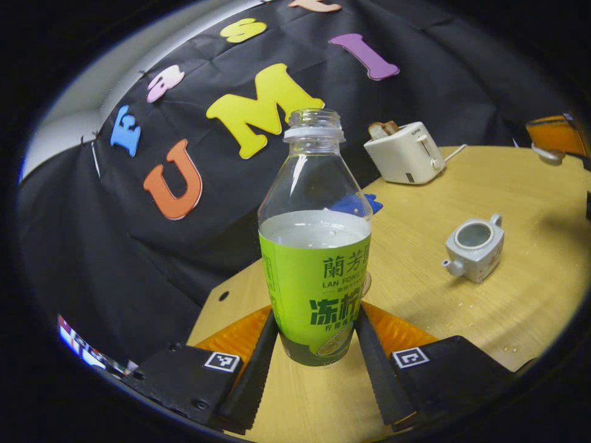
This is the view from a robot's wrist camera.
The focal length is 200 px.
Prompt: Would the spot at pixel (272, 119) be more than 400mm from the camera in this shot?
(A) Yes (B) No
Response: (A) Yes

Prompt: Tell me the distance from the camera to the spot at pixel (274, 326).
(A) 368mm (B) 168mm (C) 248mm (D) 114mm
Response: (D) 114mm

Prompt: Check whether the spot at pixel (392, 129) lies at a greater depth than the spot at pixel (157, 282).
(A) No (B) Yes
Response: (A) No

Prompt: From the camera, how far is the spot at pixel (335, 95)?
(A) 978mm (B) 483mm
Response: (B) 483mm

Prompt: distance camera the spot at pixel (204, 293)
(A) 762mm (B) 336mm (C) 506mm (D) 1148mm
Response: (A) 762mm

Prompt: From the viewpoint of this shot, is the spot at pixel (169, 197) under 270mm away?
(A) No (B) Yes
Response: (A) No

